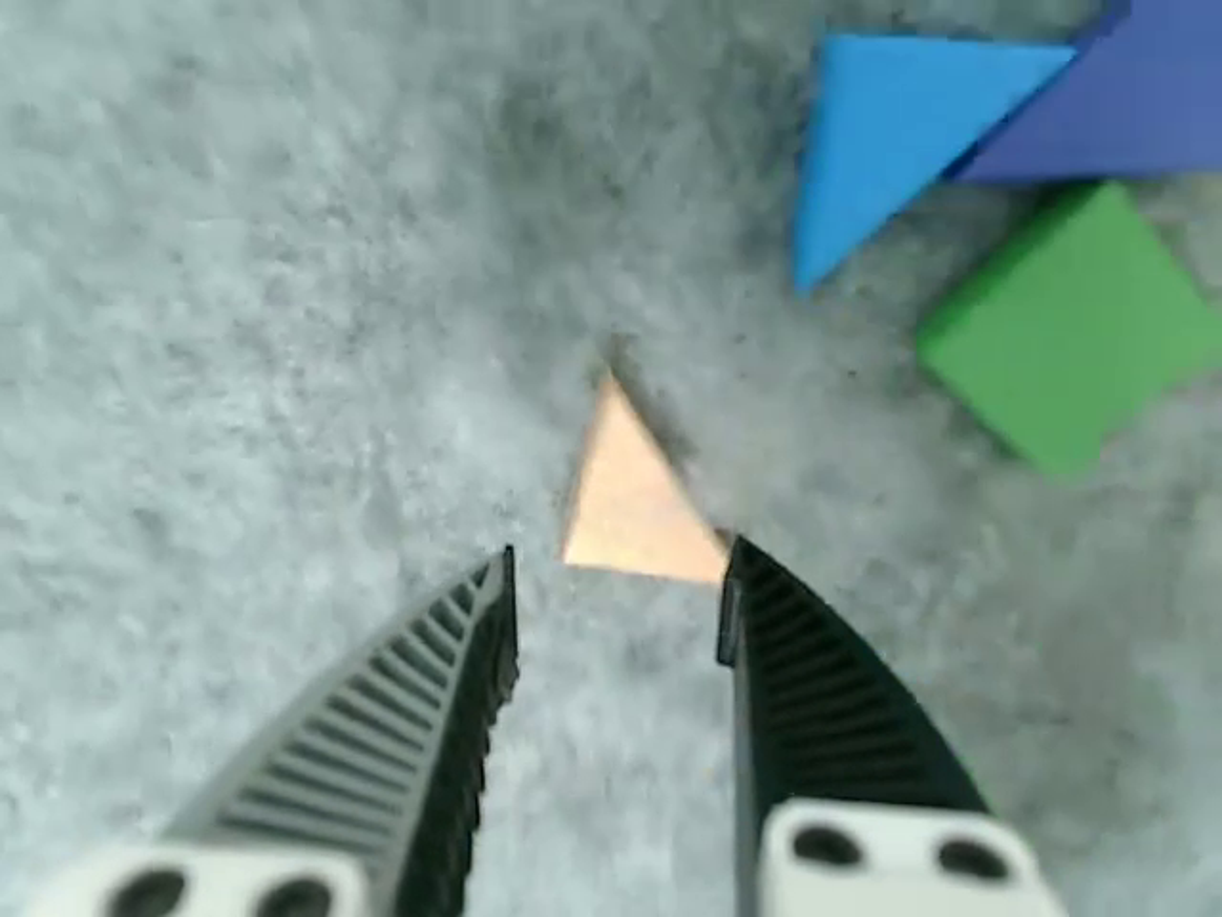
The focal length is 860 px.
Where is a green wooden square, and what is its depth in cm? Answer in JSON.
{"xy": [1070, 325], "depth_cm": 13.1}
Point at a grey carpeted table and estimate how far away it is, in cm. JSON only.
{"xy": [249, 289], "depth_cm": 12.8}
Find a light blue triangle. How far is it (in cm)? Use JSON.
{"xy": [888, 136], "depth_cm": 11.8}
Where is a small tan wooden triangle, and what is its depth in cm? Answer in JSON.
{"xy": [631, 507], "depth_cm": 14.7}
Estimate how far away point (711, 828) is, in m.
0.19
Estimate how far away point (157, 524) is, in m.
0.15
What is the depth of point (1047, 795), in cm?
19.4
